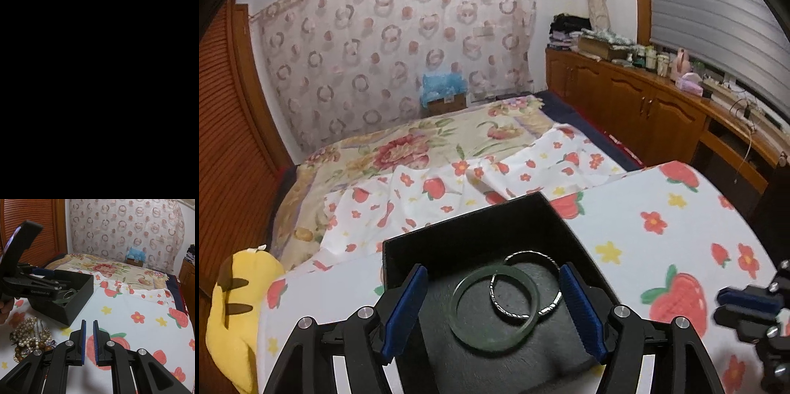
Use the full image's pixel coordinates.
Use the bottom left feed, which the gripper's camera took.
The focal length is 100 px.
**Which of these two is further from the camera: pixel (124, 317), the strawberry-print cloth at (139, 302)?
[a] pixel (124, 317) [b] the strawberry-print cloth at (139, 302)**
[b] the strawberry-print cloth at (139, 302)

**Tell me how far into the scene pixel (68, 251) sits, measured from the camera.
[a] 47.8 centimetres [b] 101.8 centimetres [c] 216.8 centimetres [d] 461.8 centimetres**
[c] 216.8 centimetres

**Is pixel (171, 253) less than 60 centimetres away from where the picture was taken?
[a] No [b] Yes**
[a] No

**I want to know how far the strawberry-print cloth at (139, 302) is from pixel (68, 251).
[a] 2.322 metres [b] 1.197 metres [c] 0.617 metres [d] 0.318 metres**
[a] 2.322 metres

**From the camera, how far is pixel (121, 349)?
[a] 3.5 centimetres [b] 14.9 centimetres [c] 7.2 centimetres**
[c] 7.2 centimetres

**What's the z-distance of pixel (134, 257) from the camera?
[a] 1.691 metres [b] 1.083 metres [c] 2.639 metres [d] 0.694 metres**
[a] 1.691 metres

